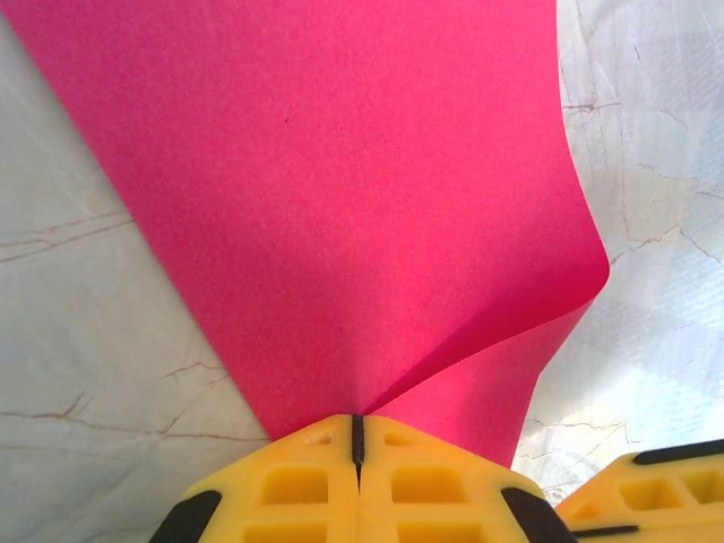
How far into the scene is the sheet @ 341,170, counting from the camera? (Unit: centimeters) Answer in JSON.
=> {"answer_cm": 7.6}
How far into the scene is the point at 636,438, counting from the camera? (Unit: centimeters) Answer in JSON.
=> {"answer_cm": 20.4}
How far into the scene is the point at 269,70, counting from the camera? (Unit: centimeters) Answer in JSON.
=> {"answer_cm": 6.5}
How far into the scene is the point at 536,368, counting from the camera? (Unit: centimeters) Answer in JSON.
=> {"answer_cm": 12.8}
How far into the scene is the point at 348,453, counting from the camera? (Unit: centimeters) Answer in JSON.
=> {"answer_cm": 7.3}
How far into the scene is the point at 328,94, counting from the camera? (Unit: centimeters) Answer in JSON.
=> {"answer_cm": 7.1}
